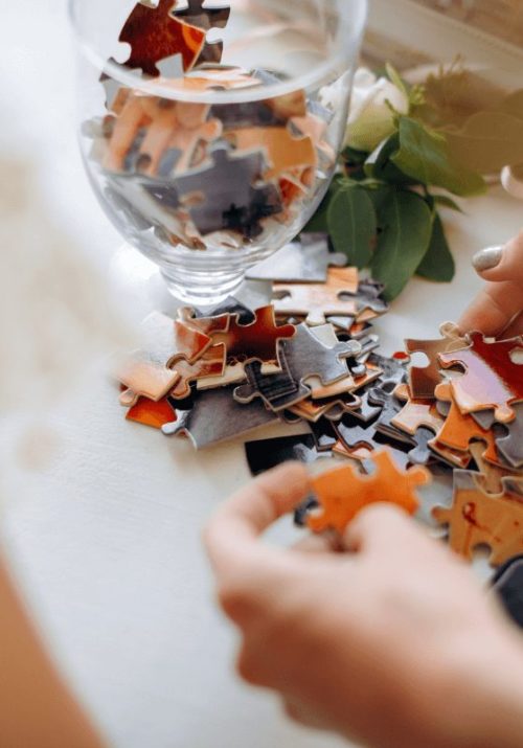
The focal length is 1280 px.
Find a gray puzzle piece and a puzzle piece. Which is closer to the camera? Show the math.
Gray puzzle piece: pixel (219, 418), depth ≈ 45.9 cm
Puzzle piece: pixel (364, 492), depth ≈ 39.7 cm
Depths: 39.7 < 45.9
Closer: puzzle piece
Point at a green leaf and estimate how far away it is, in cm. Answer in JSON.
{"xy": [401, 241], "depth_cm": 51.9}
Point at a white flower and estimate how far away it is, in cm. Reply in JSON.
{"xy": [372, 111], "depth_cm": 53.7}
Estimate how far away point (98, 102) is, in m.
0.455
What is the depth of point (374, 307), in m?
0.500
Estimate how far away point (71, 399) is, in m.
0.468
